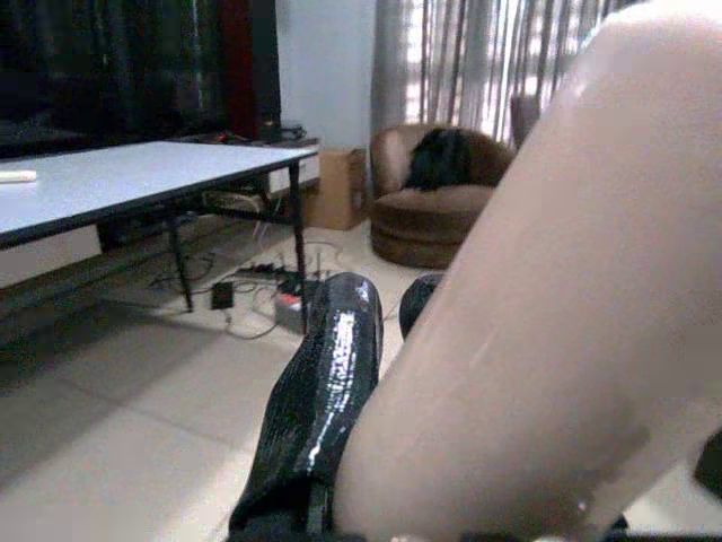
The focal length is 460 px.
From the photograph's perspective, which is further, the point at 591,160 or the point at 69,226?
the point at 69,226

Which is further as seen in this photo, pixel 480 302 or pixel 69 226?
pixel 69 226

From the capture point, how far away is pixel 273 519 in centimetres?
7.2

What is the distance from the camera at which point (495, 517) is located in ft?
0.193

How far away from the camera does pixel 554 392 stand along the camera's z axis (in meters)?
0.052

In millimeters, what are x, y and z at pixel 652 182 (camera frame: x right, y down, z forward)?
(29, -8, 46)

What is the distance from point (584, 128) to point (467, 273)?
25mm

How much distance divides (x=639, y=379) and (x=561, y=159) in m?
0.030

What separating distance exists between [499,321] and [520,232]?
0.47 inches

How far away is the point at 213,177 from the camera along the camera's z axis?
0.958 meters

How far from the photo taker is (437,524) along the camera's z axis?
0.214ft

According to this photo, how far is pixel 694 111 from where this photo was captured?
4.5cm

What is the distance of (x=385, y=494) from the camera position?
0.065 metres

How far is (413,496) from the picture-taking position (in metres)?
0.062

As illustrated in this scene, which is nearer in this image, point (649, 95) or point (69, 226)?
point (649, 95)

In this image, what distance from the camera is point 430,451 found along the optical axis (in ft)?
0.197

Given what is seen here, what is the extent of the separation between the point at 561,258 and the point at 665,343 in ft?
0.047

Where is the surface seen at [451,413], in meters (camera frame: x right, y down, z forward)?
(0.012, 0.019, 0.058)

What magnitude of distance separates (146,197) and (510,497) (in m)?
0.877

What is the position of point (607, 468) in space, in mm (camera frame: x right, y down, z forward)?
(31, 25, 56)
